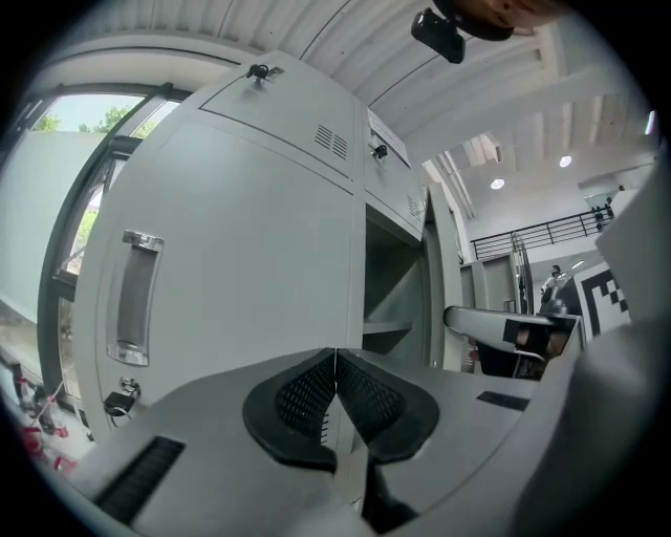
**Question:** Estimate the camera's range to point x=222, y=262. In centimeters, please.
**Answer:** 12.3 cm

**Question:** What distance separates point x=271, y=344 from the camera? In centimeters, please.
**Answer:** 13.7 cm

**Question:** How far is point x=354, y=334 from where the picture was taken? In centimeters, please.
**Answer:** 20.2 cm

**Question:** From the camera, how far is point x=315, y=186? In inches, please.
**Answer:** 7.9 in

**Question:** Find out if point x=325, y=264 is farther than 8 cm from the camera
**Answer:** yes

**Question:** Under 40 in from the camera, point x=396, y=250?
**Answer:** yes

